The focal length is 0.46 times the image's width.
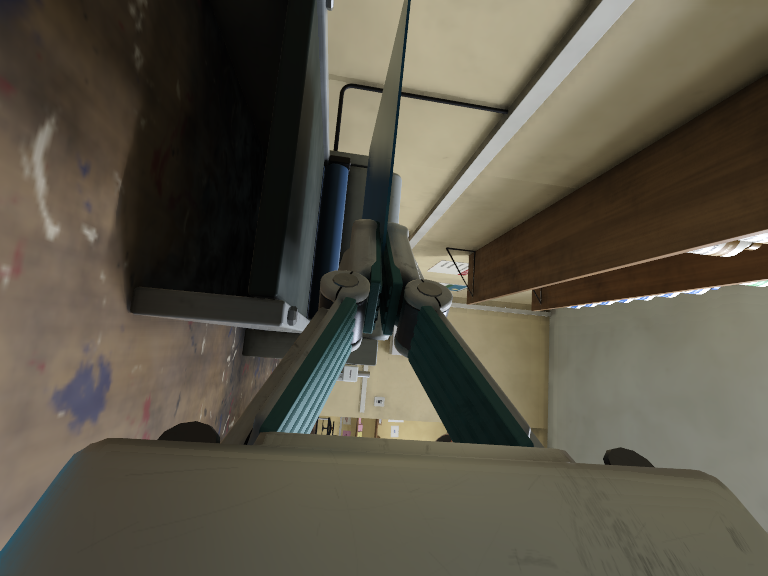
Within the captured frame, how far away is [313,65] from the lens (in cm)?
31.0

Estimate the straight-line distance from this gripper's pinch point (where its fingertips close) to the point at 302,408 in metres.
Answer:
0.098

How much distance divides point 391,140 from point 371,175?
123 mm

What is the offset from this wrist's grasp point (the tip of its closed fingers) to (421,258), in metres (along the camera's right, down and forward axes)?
(0.213, -0.152, 1.899)

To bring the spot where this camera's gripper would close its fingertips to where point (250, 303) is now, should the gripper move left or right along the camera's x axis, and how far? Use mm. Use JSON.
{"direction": "left", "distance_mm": 85}

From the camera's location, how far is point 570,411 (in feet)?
10.321

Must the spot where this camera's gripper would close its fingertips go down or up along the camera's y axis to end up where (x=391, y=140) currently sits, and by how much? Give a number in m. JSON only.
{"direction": "up", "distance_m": 0.051}

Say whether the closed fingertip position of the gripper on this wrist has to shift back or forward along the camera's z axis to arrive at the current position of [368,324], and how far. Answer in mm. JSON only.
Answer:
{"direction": "back", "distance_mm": 33}

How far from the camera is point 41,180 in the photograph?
0.514ft

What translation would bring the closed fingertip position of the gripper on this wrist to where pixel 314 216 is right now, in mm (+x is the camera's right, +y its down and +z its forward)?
(-88, -79, 307)

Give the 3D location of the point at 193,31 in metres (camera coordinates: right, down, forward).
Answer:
(-0.146, -0.197, 0.282)

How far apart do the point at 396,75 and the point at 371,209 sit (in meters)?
0.088

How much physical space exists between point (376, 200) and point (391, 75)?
6.6 centimetres

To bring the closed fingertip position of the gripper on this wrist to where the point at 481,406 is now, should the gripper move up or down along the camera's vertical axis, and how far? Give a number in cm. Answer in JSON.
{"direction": "down", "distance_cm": 4.3}

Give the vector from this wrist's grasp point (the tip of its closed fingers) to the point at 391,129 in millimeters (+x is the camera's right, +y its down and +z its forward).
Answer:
(6, -58, -3)

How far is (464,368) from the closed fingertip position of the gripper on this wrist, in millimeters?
85

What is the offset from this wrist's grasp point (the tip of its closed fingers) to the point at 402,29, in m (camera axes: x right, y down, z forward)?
(0.011, -0.103, -0.006)

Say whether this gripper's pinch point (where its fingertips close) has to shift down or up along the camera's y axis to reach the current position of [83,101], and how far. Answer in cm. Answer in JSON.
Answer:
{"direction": "up", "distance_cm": 7.5}

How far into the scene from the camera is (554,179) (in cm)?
101.8

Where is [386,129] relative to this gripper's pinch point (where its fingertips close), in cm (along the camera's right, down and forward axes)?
(0.4, -7.0, 2.3)
